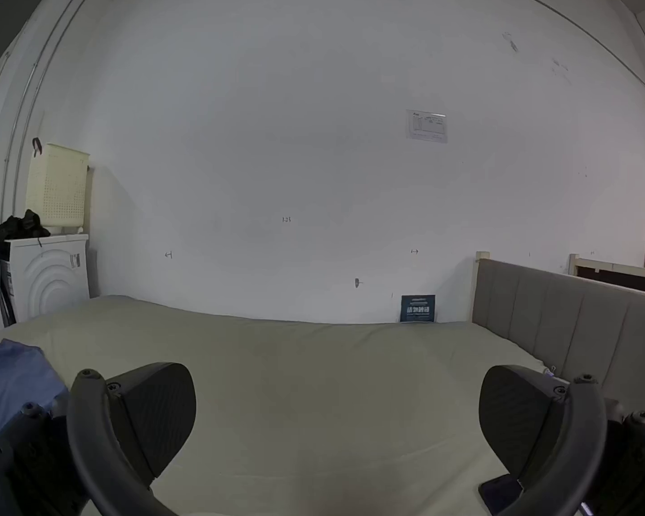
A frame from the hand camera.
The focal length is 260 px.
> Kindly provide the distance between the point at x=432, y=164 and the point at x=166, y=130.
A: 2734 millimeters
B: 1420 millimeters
B
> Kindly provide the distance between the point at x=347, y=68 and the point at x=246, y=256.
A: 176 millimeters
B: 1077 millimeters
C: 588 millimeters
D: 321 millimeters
B
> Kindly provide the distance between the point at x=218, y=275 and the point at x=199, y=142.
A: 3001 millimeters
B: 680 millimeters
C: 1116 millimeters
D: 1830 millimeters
B
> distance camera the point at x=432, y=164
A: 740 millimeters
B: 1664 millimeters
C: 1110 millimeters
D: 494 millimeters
C
